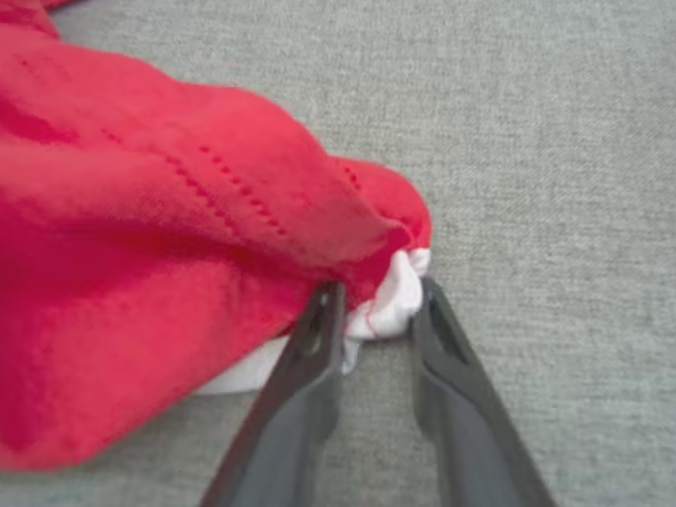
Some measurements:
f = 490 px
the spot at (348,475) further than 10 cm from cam nope
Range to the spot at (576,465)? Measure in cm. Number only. 8.5
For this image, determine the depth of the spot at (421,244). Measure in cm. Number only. 10.1
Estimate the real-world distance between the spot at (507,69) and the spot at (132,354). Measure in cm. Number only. 11.4
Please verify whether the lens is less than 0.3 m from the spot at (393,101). yep
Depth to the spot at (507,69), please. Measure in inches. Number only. 5.1
